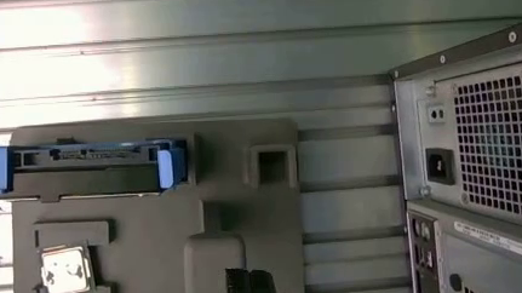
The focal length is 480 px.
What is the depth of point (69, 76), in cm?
37.1
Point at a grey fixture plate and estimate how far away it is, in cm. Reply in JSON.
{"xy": [235, 200], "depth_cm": 36.3}
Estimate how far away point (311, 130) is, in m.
0.374
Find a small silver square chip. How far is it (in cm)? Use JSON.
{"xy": [66, 273], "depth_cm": 34.3}
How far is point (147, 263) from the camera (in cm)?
35.8
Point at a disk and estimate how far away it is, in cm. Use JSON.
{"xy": [61, 165], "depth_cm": 21.4}
